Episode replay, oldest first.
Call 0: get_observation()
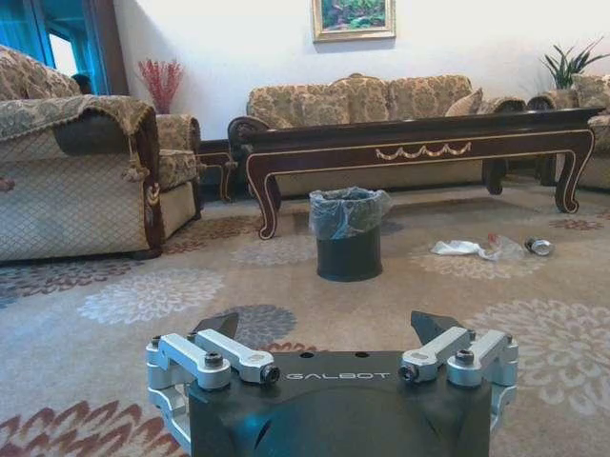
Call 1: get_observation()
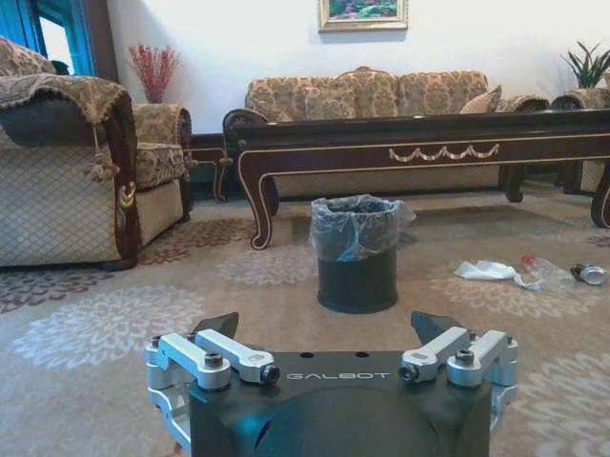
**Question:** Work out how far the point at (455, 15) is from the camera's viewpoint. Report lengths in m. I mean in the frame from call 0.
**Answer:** 3.58

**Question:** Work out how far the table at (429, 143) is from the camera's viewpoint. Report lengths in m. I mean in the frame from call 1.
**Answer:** 1.52

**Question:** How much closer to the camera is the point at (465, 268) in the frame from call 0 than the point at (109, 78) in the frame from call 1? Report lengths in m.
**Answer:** 1.85

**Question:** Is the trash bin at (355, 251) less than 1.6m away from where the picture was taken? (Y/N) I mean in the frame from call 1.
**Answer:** Y

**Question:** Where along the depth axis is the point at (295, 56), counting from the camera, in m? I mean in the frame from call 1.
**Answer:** 3.36

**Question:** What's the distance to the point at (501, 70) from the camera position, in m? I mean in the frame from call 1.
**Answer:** 3.47

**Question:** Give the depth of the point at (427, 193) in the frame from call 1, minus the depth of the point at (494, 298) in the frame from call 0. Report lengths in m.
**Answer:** 1.80

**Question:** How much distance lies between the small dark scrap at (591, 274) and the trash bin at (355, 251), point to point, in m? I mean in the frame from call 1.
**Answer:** 0.71

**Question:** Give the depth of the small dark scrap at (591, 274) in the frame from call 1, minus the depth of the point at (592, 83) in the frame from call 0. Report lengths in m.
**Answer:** -1.42

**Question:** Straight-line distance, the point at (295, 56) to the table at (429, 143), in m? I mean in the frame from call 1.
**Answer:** 2.29

